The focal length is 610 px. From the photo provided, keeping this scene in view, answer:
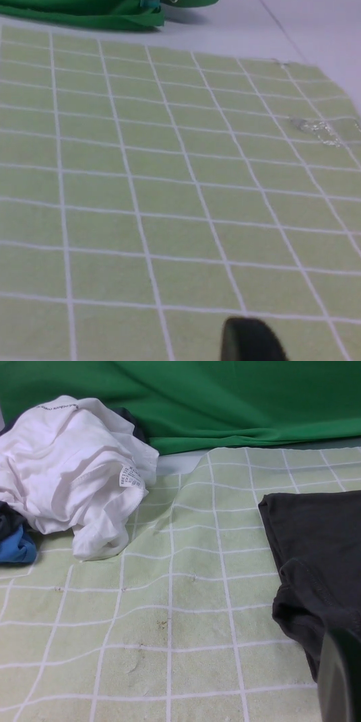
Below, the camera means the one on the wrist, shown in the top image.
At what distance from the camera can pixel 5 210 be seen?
0.359 metres

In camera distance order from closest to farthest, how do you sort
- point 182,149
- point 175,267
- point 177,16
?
point 175,267 → point 182,149 → point 177,16

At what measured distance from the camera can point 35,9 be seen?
24.63 inches

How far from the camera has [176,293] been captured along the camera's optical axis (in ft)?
1.116

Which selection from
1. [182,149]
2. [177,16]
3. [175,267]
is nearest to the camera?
[175,267]

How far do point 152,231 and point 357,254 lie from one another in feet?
0.448

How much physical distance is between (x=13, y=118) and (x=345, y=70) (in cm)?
38.8

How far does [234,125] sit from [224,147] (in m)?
0.042

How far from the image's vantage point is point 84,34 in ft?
1.982

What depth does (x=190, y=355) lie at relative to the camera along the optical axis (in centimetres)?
30.7

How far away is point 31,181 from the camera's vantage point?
388 millimetres

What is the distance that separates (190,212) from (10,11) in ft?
1.078

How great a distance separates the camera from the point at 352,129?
0.570m

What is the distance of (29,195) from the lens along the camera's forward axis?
0.377 metres

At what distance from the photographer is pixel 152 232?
0.379 m

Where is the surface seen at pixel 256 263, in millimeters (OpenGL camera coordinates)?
(46, -51, -381)

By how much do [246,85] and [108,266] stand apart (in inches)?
12.05

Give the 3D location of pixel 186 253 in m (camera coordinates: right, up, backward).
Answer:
(0.003, -0.044, -0.371)

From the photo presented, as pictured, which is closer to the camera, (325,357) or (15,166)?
(325,357)

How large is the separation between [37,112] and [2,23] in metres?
0.166

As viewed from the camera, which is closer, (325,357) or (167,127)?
(325,357)

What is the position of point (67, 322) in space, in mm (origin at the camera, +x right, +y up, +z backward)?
(-57, -72, -302)

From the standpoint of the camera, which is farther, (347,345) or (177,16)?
(177,16)
